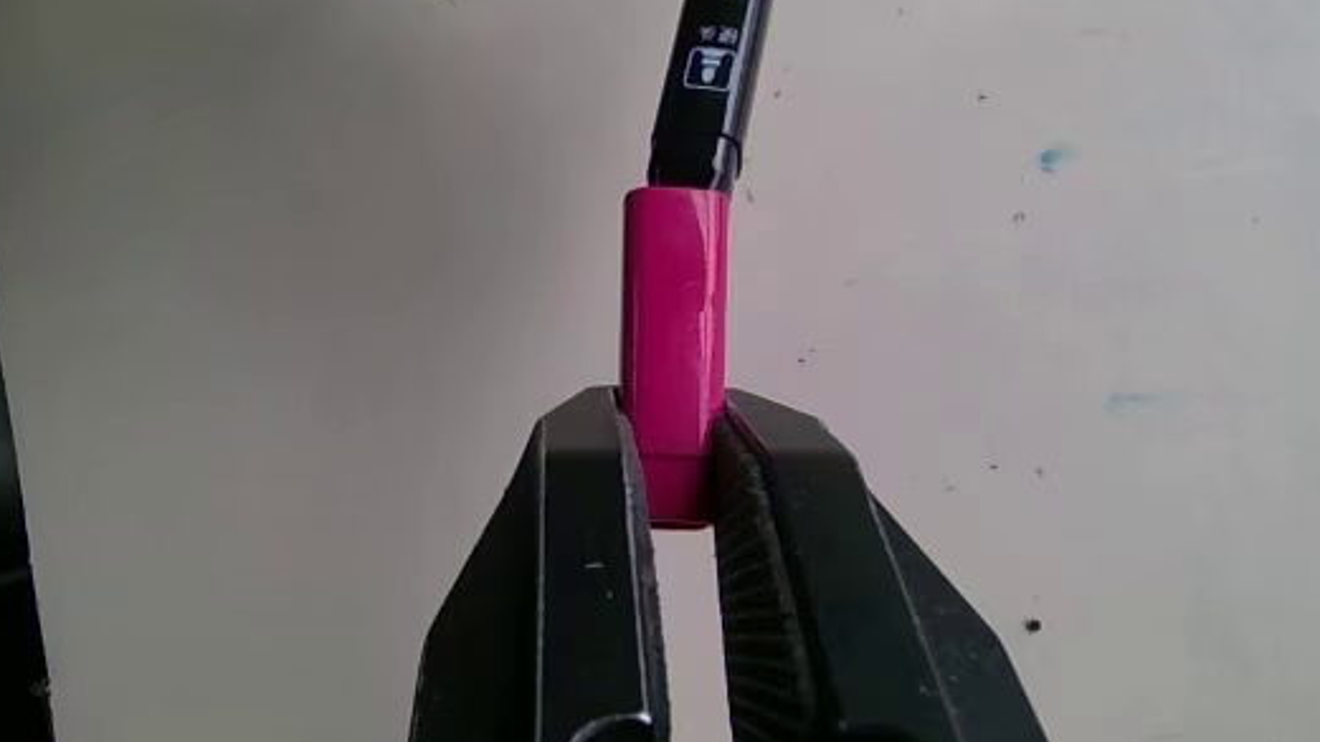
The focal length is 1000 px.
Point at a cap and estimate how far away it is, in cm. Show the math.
Pixel: (675, 343)
Opposite edges: (670, 525), (677, 188)
Size in the image = sqrt((677 - 670)^2 + (525 - 188)^2) = 337 px
Actual size: about 3.4 cm
Distance = focal length * actual size / size in the image = 1000 * 3.4 / 337 = 10.1 cm
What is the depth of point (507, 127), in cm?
18.2
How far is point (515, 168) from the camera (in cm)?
17.8
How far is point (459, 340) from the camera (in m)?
0.171
